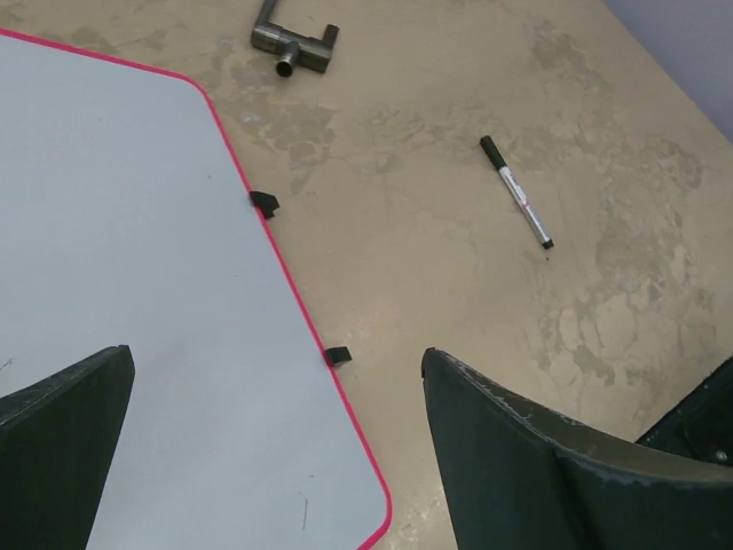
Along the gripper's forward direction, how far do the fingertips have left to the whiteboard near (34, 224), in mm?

That'd be 133 millimeters.

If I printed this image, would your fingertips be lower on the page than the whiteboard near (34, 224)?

Yes.

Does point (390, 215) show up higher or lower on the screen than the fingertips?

Point (390, 215) is higher in the picture.

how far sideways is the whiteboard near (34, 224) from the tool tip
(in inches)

Should be 5.8 inches to the left.

